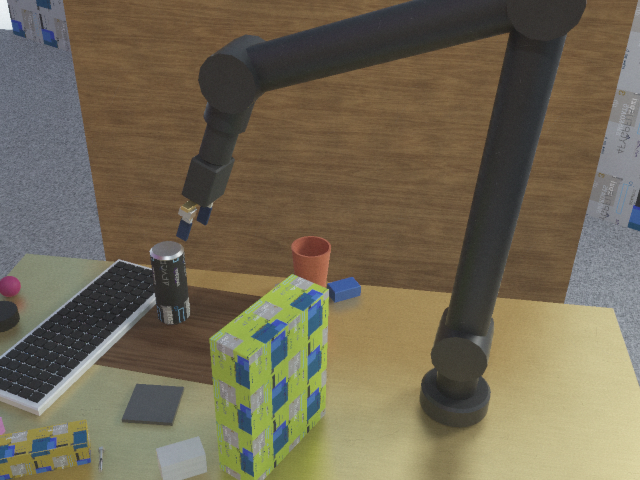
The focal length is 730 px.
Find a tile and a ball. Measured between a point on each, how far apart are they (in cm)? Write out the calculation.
Tile: at (153, 404), depth ≈ 103.6 cm
Ball: at (9, 286), depth ≈ 123.2 cm
Difference across the image ≈ 32.7 cm
Depth difference = 123.2 - 103.6 = 19.6 cm
Distance = √(difference across the image² + depth difference²) = √(32.7² + 19.6²) = 38.1 cm
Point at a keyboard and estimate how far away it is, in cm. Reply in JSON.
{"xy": [75, 337], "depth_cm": 114.0}
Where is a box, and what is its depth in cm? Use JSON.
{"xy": [270, 377], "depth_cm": 86.2}
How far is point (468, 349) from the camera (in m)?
0.947
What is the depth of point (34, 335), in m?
1.147
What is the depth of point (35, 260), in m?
1.349
